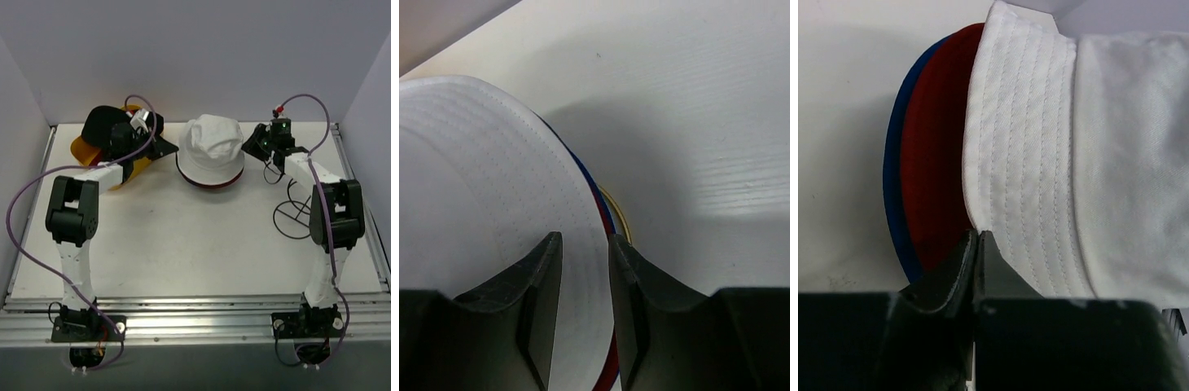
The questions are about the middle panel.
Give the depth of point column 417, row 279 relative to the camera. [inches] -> It's about 4.7 in away.
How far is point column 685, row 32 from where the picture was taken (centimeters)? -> Point column 685, row 32 sits about 23.8 cm away.
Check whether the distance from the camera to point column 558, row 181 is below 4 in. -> no
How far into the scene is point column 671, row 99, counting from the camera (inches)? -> About 9.6 in.
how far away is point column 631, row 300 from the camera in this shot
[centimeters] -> Point column 631, row 300 sits about 7.5 cm away.
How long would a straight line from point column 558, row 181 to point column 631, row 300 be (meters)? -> Just about 0.091 m.
